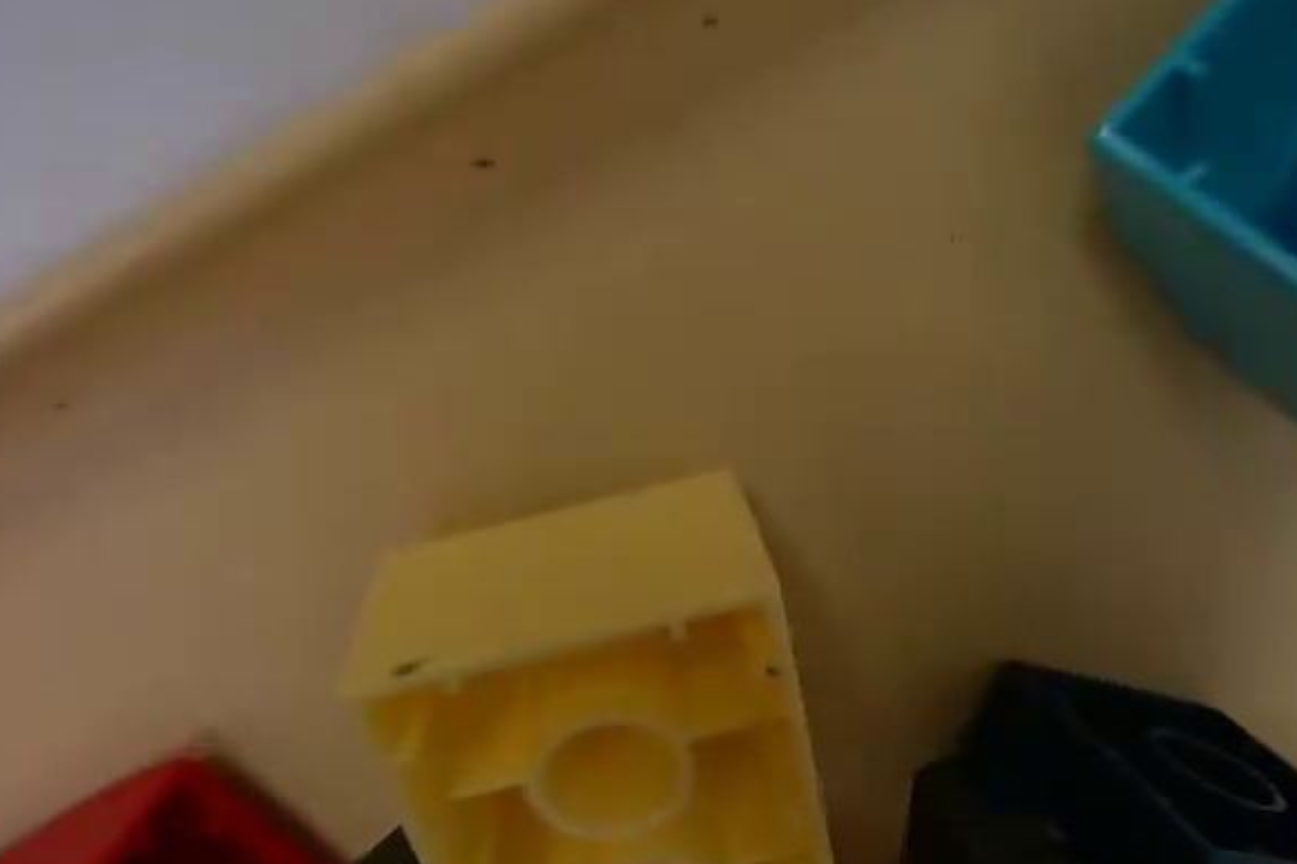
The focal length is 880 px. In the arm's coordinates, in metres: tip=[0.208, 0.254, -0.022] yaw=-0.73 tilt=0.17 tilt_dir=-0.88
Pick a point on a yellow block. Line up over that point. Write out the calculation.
Yellow block: pixel (570, 583)
Spot straight below the gripper: (706, 818)
Offset right in the picture ≈ -0.013 m
Offset up in the picture ≈ 0.035 m
Picture right, in the arm's axes = (cos(yaw), sin(yaw)) = (cos(-0.73), sin(-0.73)) = (0.745, -0.667)
Picture up, in the arm's axes = (-sin(yaw), cos(yaw)) = (0.667, 0.745)
Move = offset right * picture right + offset up * picture up = -0.013 * (0.745, -0.667) + 0.035 * (0.667, 0.745) = (0.014, 0.035) m
Goal = tip + move = (0.208, 0.254) + (0.014, 0.035) = (0.222, 0.289) m
Length of the move = sqrt(0.014^2 + 0.035^2) = 0.038 m
Lined up already (within 0.02 m)? 0.038 >= 0.02, so no
